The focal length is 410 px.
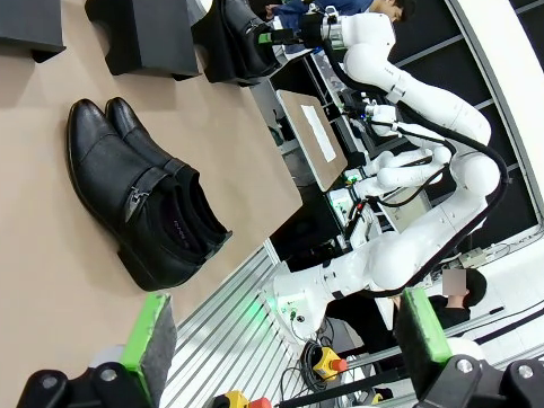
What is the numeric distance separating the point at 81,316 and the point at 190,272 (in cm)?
14.8

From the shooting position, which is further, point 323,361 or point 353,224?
point 353,224

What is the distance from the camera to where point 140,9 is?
0.611m

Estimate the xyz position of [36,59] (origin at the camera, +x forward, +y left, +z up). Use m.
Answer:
(0.465, 0.320, 0.191)

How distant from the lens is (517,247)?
4.205 metres

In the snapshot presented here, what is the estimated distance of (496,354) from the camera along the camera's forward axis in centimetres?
284.0

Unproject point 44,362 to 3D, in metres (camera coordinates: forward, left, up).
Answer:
(0.336, 0.222, -0.155)

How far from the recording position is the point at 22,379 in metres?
0.304

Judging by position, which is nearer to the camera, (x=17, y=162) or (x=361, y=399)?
(x=17, y=162)

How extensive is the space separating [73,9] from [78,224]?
1.276ft

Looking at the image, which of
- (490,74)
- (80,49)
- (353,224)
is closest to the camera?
(80,49)

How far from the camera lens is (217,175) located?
84.5 centimetres

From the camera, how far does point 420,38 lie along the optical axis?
4147 mm

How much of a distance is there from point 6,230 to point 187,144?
1.510ft

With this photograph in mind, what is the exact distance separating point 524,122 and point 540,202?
3.177ft

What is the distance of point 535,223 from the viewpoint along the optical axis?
4.213 metres

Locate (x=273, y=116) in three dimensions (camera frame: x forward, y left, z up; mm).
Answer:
(2404, -8, 521)

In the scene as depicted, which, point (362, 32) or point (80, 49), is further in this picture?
point (362, 32)

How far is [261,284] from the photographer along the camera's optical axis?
43.85 inches

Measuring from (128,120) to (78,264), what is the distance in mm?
228

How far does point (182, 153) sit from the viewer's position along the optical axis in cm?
74.5

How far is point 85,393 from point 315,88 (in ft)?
14.111

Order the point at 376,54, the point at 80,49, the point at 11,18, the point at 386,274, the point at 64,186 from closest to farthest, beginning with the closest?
the point at 11,18 → the point at 64,186 → the point at 80,49 → the point at 376,54 → the point at 386,274
